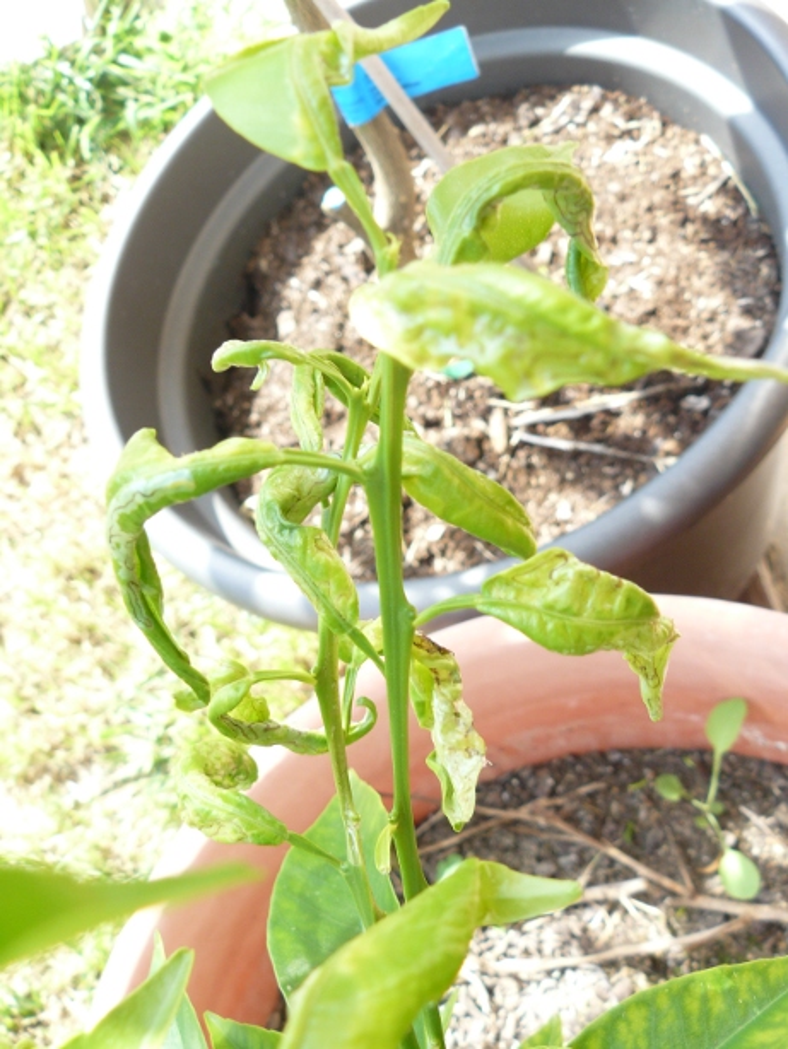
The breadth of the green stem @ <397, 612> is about 0.8 centimetres.
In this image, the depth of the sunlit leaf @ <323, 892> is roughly 53.5 centimetres.
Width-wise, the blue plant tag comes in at 2.1 centimetres.
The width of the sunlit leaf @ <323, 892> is 4.1 centimetres.
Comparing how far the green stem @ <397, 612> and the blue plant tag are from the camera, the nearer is the green stem.
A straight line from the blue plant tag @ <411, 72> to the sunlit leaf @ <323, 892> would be 35.1 centimetres long.
